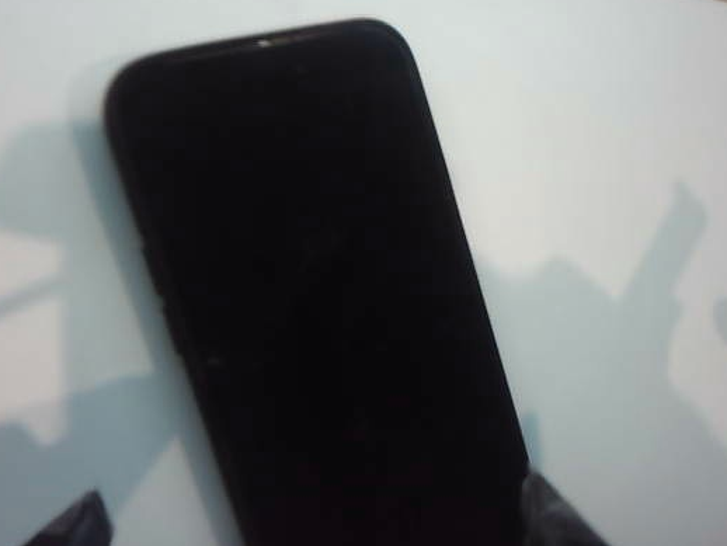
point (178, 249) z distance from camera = 0.14 m
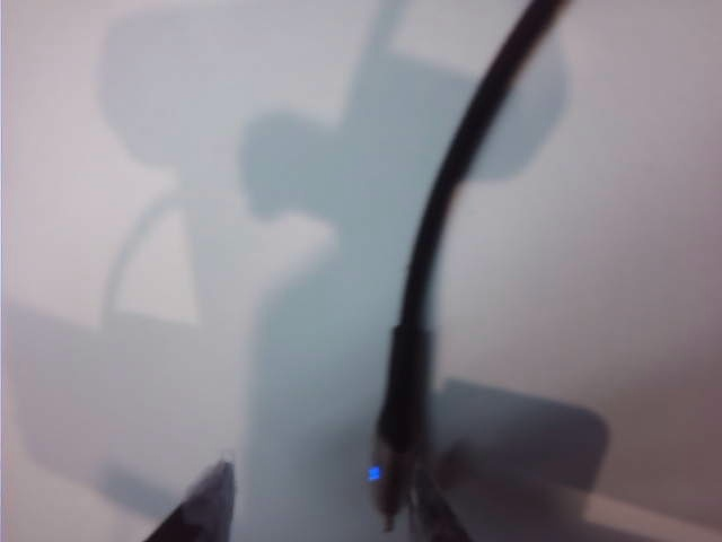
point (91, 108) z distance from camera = 0.11 m
